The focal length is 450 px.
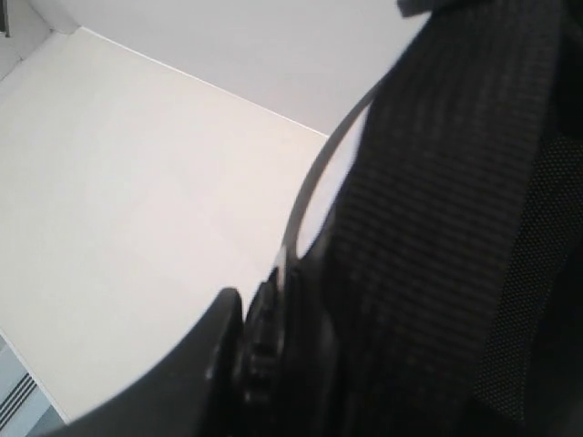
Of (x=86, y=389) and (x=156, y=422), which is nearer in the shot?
(x=156, y=422)

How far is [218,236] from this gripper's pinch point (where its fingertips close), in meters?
0.769

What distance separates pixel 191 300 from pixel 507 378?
28.51 inches

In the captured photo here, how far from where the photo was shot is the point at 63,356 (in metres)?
0.916

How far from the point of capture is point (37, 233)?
1068 mm

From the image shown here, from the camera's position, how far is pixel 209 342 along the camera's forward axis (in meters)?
0.085

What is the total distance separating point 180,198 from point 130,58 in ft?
1.498

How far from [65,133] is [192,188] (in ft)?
1.491

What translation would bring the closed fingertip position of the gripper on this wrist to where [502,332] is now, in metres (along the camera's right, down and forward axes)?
(0.088, 0.023, 0.067)

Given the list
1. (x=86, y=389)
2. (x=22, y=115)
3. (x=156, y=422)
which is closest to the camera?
(x=156, y=422)

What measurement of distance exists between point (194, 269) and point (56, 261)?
0.370m

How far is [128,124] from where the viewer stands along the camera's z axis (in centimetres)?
109.0

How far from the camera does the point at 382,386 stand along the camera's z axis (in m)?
0.071

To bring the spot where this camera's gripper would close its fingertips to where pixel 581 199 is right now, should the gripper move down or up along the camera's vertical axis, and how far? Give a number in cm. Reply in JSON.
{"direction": "up", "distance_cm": 3.2}

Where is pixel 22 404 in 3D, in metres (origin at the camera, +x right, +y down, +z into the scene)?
(-1.619, 1.243, 2.734)

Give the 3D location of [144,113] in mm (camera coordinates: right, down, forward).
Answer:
(-349, -206, 1081)

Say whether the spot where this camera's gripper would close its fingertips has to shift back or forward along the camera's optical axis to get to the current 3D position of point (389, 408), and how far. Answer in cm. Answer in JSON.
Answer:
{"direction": "back", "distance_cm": 5.5}

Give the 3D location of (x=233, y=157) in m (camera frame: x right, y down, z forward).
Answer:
(-0.117, -0.086, 0.929)

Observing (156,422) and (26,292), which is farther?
(26,292)

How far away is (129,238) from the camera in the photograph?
0.961 m

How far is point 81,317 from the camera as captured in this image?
36.77 inches

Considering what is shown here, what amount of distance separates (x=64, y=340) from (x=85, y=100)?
605mm

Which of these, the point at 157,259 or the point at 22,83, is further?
the point at 22,83

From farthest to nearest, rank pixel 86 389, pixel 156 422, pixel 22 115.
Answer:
pixel 22 115 > pixel 86 389 > pixel 156 422

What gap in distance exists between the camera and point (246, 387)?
0.085m

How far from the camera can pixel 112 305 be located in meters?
0.915

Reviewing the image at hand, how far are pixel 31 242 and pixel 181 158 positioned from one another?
0.422 metres
